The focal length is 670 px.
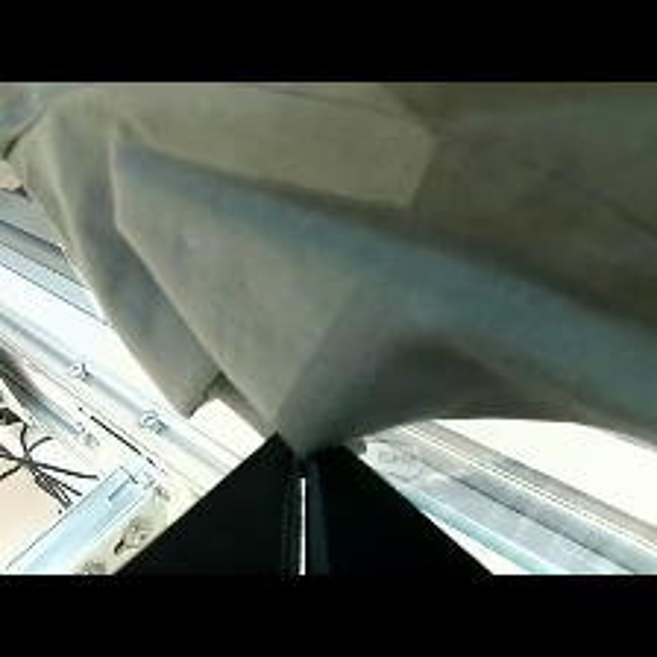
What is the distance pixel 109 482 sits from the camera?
1.269 feet

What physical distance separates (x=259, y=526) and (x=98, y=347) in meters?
0.265

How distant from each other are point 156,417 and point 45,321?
0.346 feet

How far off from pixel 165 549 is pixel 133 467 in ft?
0.931

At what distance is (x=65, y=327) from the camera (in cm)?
37.2

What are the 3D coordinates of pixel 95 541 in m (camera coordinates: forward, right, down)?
(0.364, -0.103, 0.095)

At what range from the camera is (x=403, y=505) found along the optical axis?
0.387 ft

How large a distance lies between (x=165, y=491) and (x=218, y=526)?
0.871 ft

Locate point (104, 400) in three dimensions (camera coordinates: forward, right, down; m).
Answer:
(0.354, -0.095, 0.019)

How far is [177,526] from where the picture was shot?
109 millimetres

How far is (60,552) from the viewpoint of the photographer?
0.362 meters

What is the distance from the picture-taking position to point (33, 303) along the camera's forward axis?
38.9 cm

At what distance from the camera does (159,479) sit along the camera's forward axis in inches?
14.18

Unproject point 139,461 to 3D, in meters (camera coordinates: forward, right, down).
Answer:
(0.362, -0.079, 0.052)

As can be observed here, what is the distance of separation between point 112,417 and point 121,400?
0.010 metres

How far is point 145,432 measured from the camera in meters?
0.335

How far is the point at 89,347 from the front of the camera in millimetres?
361
